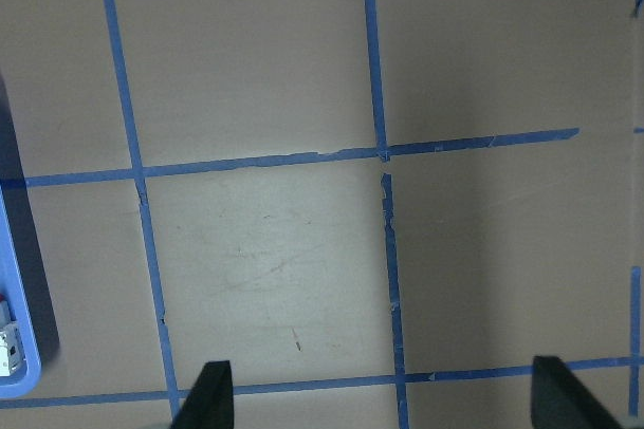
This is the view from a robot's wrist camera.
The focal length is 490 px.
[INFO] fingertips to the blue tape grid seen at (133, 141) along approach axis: 32.1 cm
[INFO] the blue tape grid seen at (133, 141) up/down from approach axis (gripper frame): up: 7.2 cm
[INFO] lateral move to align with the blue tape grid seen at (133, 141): left: 21.4 cm
